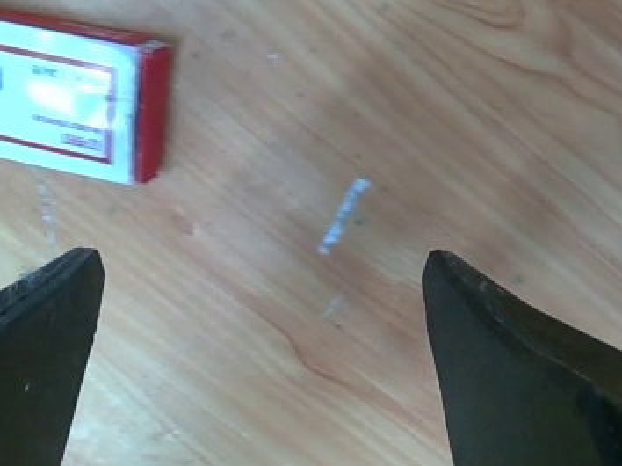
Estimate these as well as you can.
What's the distance from my viewpoint to the surface at (408, 248) (cm)? Digits only. -> 19.2
If I'm looking through this camera, how far away is the surface at (92, 449) (cm)? Digits only. -> 24.7
How far does the camera sit from the surface at (118, 185) (cm)? Digits only. -> 19.7
